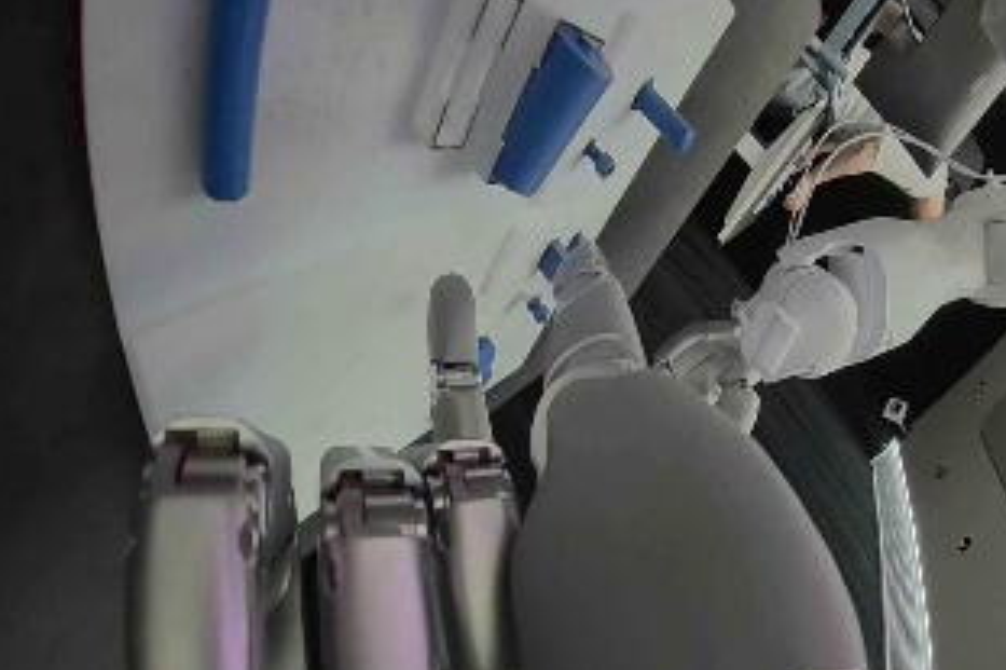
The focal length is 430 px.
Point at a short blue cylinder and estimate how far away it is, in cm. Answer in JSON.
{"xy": [570, 79], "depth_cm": 15.2}
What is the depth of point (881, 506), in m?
2.281
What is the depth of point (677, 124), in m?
0.246
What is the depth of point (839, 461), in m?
2.172
